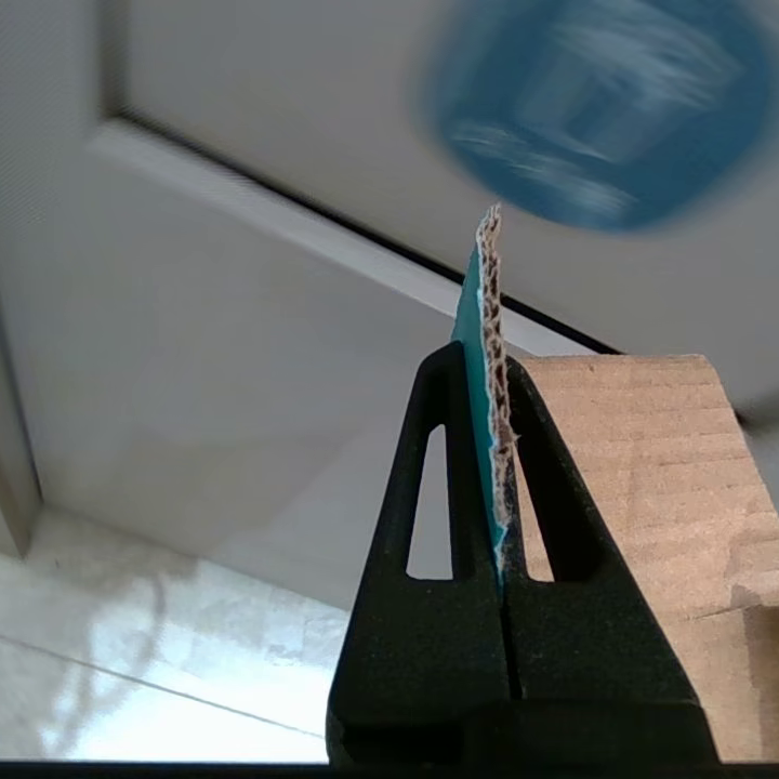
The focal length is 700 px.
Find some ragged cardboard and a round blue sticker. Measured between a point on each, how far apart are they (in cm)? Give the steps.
Ragged cardboard: at (642, 409), depth ≈ 15.2 cm
Round blue sticker: at (604, 95), depth ≈ 19.8 cm
Difference across the image ≈ 8.8 cm
Depth difference = 19.8 - 15.2 = 4.6 cm
Total distance = √(difference across the image² + depth difference²) = √(8.8² + 4.6²) = 9.9 cm
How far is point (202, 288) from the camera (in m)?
0.328
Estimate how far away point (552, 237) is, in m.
0.254
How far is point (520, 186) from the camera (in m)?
0.238
